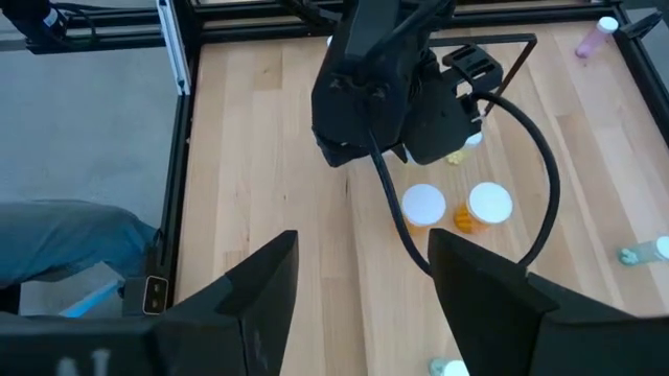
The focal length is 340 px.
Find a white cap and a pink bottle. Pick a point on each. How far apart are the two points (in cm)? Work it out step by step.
White cap: at (423, 202), depth ≈ 35.7 cm
Pink bottle: at (607, 25), depth ≈ 50.6 cm
Gap across the image ≈ 41.3 cm
Depth gap = 50.6 − 35.7 = 14.9 cm
Total distance = √(gap across the image² + depth gap²) = √(41.3² + 14.9²) = 43.9 cm
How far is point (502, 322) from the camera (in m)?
0.07
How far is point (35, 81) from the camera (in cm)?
159.1
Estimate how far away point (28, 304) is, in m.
1.21
